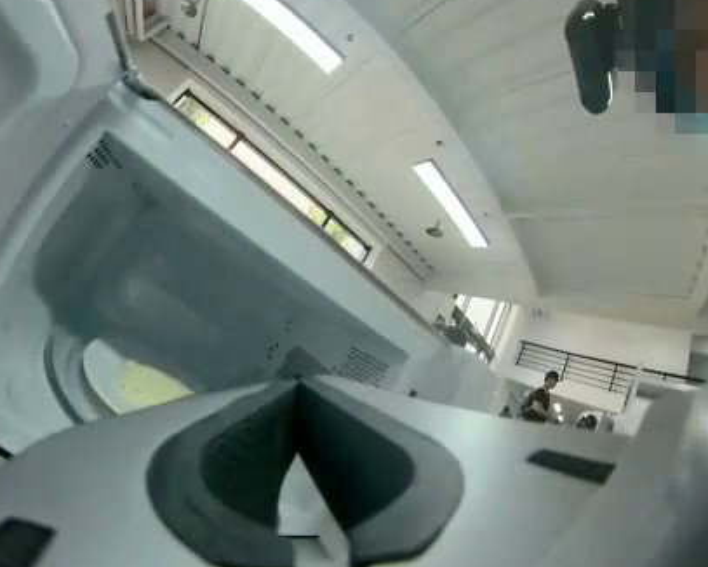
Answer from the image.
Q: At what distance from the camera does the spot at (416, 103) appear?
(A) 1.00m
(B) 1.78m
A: (B) 1.78m
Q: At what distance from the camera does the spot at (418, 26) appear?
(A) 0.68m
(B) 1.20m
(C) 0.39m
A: (B) 1.20m
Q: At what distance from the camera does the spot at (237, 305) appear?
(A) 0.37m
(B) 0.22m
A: (A) 0.37m
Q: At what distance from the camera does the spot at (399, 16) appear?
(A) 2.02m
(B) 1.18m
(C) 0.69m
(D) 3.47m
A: (B) 1.18m
